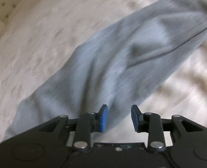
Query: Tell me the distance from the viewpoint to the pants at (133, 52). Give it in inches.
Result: Close to 8.0 inches.
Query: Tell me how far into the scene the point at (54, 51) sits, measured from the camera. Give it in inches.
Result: I'd say 13.5 inches.
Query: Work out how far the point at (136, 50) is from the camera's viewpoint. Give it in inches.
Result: 7.9 inches.
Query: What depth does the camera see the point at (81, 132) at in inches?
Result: Looks like 2.8 inches.
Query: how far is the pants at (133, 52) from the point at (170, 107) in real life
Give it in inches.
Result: About 4.1 inches apart.
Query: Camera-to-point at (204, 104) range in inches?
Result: Roughly 5.3 inches.
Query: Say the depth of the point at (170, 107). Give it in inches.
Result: 6.1 inches from the camera.
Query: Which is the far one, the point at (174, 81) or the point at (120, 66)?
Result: Farther: the point at (120, 66)
